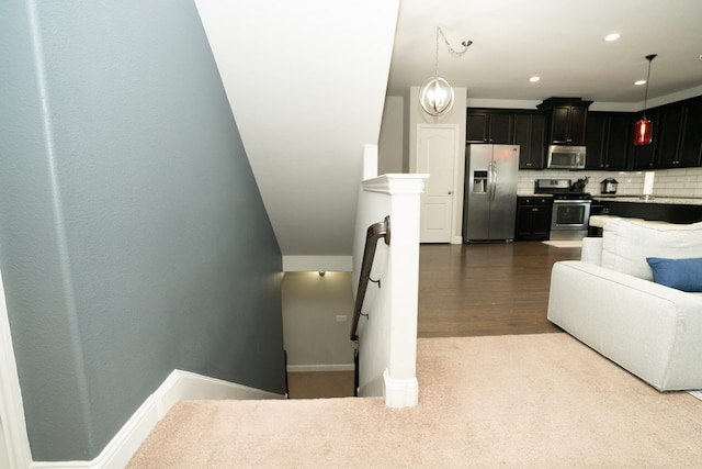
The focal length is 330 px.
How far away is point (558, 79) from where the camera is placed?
484 centimetres

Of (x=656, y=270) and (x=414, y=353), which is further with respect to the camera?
(x=656, y=270)

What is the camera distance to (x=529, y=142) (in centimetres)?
595

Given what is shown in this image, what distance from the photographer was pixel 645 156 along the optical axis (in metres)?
6.04

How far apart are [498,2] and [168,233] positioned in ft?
10.4

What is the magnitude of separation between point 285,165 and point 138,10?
1.73 metres

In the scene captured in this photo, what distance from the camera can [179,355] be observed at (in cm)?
152

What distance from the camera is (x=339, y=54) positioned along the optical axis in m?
2.11

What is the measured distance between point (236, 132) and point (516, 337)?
2464 millimetres

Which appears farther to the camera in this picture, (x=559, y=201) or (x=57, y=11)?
(x=559, y=201)

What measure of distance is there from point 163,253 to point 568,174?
7184 millimetres

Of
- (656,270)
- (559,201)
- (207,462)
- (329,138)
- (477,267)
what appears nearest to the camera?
(207,462)

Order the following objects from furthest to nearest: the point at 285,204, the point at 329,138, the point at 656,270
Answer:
the point at 285,204
the point at 329,138
the point at 656,270

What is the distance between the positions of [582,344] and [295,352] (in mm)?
4791

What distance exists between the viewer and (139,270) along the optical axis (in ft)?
3.97

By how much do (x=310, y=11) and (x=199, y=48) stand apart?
0.66m

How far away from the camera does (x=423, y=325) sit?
2.43 meters

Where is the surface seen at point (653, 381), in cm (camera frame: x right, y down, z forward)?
(146, 71, 159)

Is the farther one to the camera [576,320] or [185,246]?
[576,320]

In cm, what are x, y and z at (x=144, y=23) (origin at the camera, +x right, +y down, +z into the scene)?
(-79, -81, 126)

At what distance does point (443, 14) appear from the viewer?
300 cm

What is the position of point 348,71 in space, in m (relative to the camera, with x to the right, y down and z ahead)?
(-0.02, -1.09, 2.20)

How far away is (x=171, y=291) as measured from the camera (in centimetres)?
145
